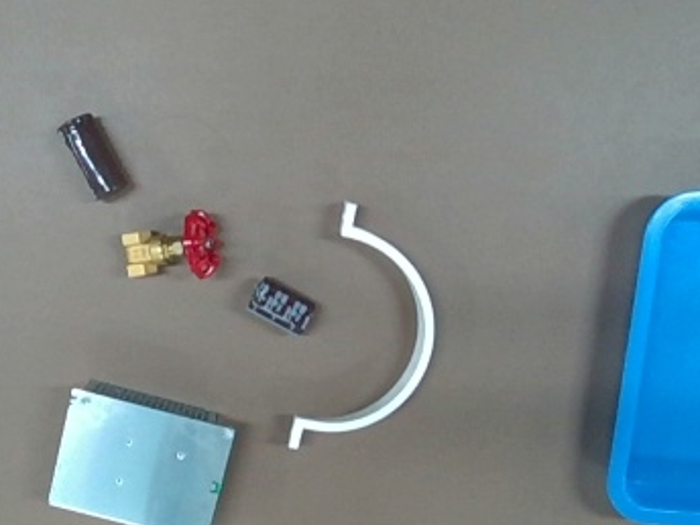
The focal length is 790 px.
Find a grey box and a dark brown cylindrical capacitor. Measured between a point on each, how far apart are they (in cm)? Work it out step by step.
Grey box: pixel (143, 456), depth ≈ 61.6 cm
Dark brown cylindrical capacitor: pixel (90, 145), depth ≈ 59.3 cm
Difference across the image ≈ 24.1 cm
Depth difference = 61.6 - 59.3 = 2.3 cm
Distance = √(difference across the image² + depth difference²) = √(24.1² + 2.3²) = 24.2 cm
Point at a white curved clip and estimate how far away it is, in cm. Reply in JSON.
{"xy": [420, 363], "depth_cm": 61.3}
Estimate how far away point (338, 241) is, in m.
0.62
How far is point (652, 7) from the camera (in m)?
0.59
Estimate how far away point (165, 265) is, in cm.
62.9
